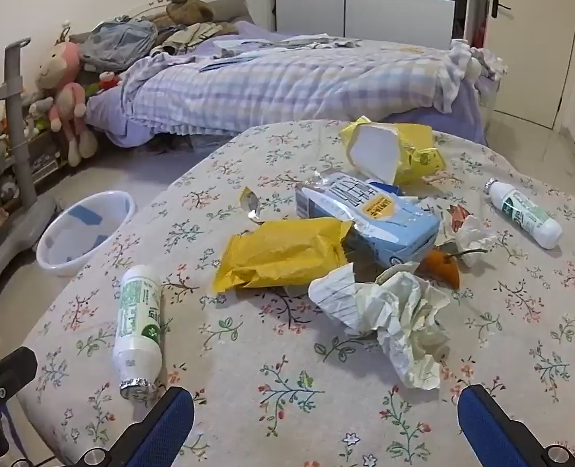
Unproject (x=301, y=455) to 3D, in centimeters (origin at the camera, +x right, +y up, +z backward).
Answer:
(0.5, -12.8, -15.1)

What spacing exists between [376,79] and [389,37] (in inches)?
86.93

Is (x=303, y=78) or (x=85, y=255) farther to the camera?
(x=303, y=78)

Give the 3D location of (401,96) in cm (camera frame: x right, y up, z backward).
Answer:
(18.5, 24.8, -49.2)

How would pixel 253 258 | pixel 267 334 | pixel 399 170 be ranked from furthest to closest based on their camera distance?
pixel 399 170, pixel 253 258, pixel 267 334

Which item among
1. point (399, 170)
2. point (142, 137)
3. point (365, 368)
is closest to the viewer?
point (365, 368)

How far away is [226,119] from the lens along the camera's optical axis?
786 millimetres

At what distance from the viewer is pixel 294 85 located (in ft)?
2.150

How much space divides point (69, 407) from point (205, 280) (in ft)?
0.547

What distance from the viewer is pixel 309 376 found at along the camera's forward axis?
0.195 m

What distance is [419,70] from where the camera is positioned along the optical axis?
18.48 inches

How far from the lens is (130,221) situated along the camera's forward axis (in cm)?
39.2

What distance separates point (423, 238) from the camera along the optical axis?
0.215 metres

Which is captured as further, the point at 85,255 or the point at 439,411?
the point at 85,255

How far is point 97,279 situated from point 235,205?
180 millimetres

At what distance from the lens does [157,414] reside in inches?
3.21

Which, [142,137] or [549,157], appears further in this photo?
[549,157]

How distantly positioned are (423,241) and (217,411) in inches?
7.36

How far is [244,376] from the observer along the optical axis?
19.9 cm

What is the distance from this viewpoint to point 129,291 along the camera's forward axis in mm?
227

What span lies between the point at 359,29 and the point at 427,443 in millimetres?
2807

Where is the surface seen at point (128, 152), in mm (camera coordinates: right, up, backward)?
(-864, 473, -1537)

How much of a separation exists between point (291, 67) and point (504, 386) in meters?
0.725
